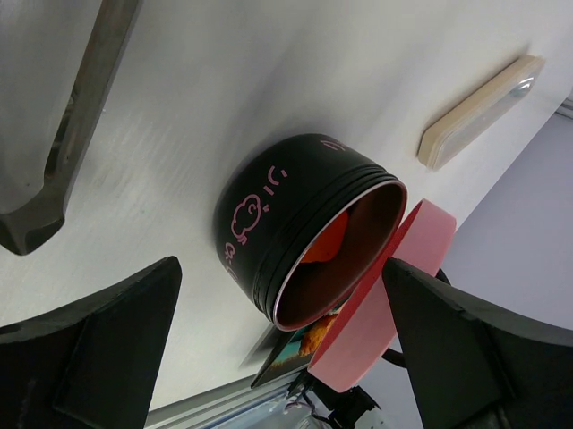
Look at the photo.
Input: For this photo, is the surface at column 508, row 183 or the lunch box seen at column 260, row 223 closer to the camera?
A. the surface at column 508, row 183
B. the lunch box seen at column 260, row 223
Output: B. the lunch box seen at column 260, row 223
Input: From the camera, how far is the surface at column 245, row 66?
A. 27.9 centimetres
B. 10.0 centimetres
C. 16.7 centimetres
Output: C. 16.7 centimetres
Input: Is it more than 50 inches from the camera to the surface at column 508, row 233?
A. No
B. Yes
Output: A. No
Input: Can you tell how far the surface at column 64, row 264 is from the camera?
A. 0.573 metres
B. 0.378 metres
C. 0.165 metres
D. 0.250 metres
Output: C. 0.165 metres
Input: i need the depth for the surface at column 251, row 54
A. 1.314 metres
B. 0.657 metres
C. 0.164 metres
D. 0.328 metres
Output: C. 0.164 metres
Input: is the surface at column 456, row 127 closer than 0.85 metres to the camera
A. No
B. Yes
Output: B. Yes
